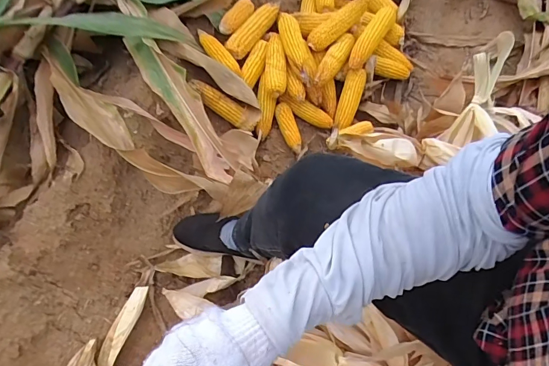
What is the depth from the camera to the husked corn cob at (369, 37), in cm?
106.8
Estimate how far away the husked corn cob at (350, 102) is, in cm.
105.1
